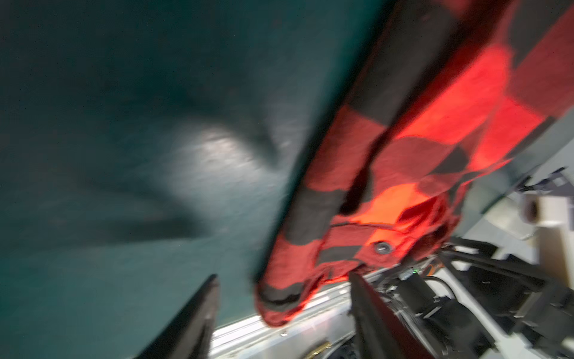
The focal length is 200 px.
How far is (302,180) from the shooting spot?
10.9 cm

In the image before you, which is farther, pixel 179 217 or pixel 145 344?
pixel 145 344

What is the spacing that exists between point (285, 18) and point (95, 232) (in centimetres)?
9.8

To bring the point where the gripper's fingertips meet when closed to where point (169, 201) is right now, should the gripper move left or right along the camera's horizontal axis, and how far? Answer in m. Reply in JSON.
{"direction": "left", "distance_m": 0.046}

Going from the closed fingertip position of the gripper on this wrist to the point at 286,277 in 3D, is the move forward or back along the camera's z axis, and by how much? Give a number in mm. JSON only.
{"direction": "forward", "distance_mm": 41}

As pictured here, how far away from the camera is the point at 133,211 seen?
7.8cm

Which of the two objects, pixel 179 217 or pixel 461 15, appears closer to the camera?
pixel 461 15

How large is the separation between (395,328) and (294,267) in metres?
0.072

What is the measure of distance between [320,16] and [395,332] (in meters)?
0.098

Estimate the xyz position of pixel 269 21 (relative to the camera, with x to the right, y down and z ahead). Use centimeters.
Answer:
(-0.5, -4.3, 6.0)

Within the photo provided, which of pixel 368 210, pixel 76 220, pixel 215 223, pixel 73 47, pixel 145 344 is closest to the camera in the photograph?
pixel 73 47

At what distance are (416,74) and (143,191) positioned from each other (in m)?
0.109

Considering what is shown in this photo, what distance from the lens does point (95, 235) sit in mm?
77

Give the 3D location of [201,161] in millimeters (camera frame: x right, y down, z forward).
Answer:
(-32, -5, 78)

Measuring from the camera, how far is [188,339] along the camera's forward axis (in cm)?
6.7

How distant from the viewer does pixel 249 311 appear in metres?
0.195

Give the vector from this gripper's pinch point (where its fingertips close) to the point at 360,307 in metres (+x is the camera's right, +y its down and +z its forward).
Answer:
(0.033, 0.002, -0.009)

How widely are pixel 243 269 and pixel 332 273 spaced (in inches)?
3.18

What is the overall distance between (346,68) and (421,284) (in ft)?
1.561

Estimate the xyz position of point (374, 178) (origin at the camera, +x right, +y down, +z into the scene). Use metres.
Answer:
(0.046, 0.001, 0.103)

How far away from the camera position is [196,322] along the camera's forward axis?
72 millimetres

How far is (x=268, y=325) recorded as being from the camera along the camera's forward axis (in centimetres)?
16.0

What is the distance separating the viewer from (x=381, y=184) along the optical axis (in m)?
0.108

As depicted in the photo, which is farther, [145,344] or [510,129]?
[145,344]

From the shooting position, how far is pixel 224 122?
7.2cm

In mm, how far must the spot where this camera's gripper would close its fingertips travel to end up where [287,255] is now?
33

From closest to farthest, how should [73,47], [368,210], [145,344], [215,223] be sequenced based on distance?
[73,47] → [215,223] → [368,210] → [145,344]
